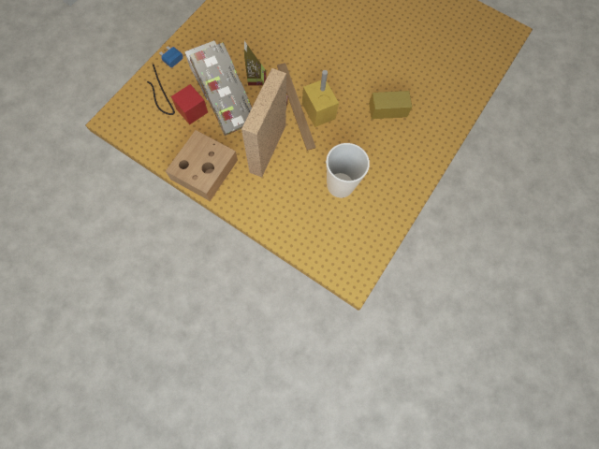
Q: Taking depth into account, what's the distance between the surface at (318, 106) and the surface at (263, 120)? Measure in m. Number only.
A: 0.20
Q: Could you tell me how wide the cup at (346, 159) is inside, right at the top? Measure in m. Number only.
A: 0.08
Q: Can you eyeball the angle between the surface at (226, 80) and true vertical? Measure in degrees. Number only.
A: 65
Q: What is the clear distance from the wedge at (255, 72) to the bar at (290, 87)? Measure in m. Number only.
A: 0.03
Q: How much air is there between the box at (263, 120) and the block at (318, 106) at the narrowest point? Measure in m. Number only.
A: 0.06
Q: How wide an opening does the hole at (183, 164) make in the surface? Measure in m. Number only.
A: 0.02
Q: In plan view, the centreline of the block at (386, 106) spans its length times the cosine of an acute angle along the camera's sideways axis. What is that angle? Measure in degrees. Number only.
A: 4
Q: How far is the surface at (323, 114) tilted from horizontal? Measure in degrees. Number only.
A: 89
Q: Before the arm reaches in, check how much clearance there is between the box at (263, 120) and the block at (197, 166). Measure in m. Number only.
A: 0.04
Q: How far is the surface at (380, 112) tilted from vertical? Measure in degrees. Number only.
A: 2
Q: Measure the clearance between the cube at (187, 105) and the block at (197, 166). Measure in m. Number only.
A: 0.04
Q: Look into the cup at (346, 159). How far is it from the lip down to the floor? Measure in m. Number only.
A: 0.11
